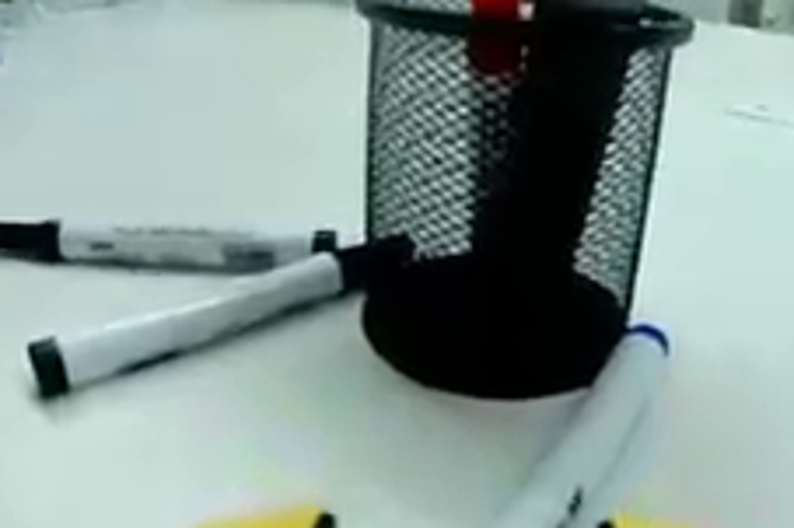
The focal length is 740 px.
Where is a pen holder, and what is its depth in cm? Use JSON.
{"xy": [515, 127], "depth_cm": 16.1}
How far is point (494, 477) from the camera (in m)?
0.156
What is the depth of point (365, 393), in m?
0.184
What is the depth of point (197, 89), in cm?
47.2
